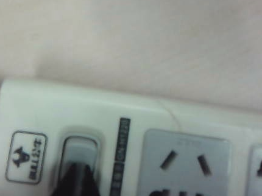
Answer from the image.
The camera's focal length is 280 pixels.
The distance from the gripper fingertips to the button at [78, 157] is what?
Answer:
0.6 cm
